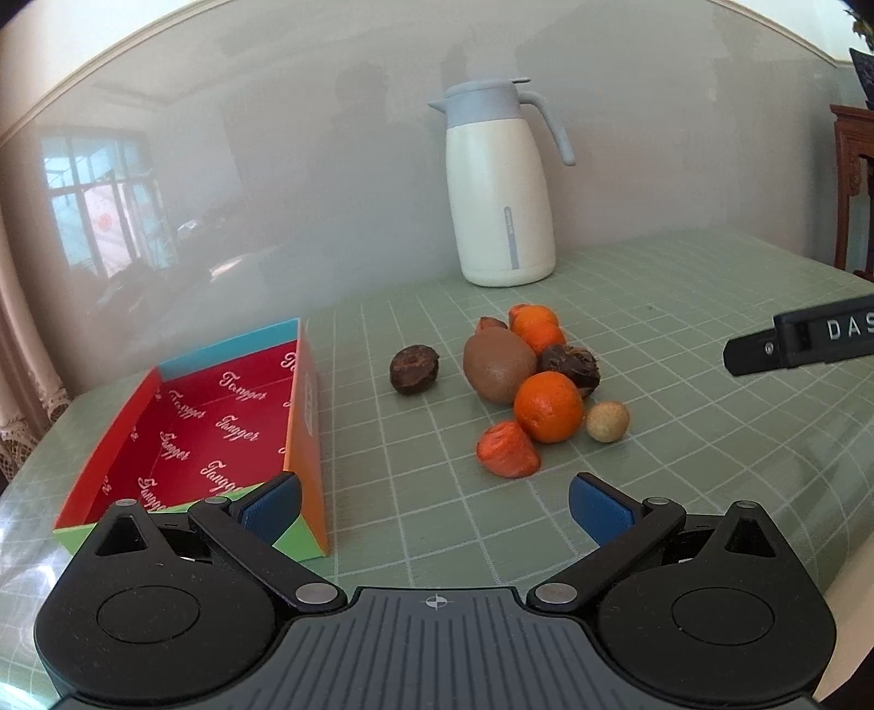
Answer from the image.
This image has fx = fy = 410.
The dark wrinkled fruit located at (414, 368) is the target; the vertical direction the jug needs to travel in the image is down.
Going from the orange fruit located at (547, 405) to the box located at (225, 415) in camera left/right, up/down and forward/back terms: 26 centimetres left, 2 centimetres down and 12 centimetres forward.
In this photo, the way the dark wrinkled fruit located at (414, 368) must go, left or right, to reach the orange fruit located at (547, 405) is right.
